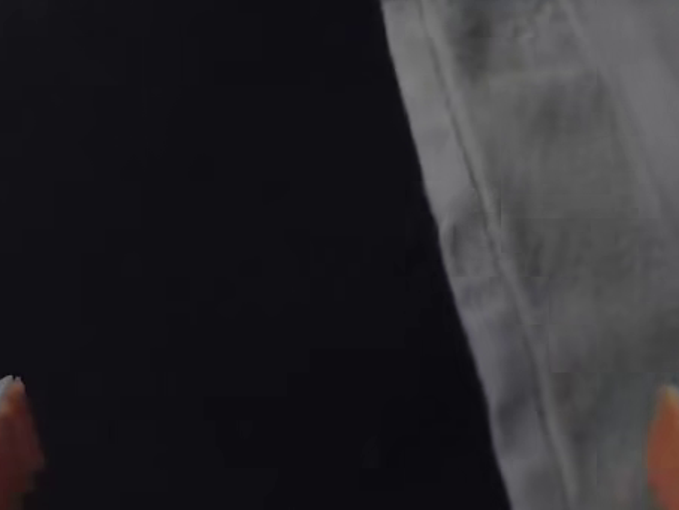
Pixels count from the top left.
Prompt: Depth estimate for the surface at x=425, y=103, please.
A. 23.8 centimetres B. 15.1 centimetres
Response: A

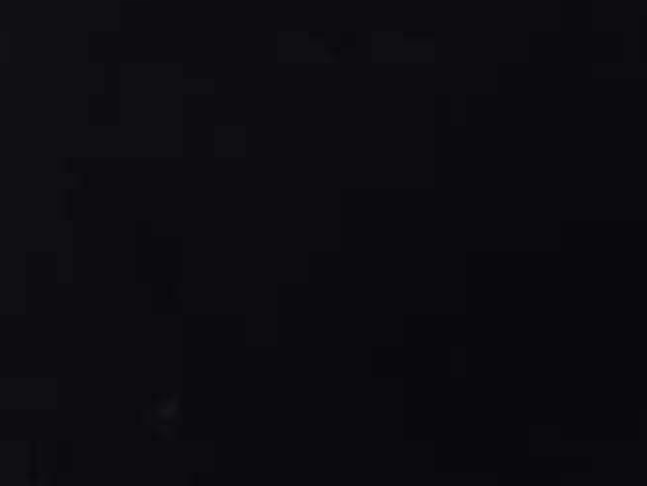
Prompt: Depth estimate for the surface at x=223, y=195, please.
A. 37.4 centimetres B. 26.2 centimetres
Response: B

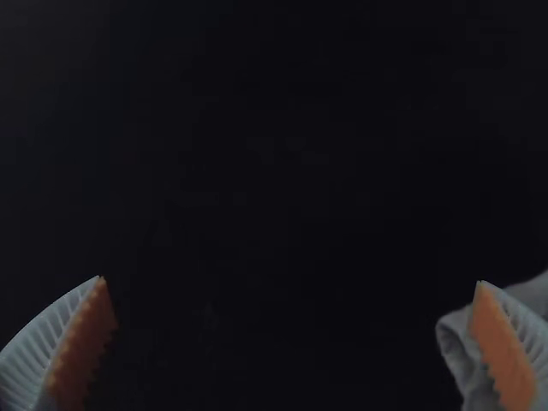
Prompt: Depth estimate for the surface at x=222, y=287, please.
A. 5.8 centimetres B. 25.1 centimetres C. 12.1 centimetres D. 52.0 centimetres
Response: B

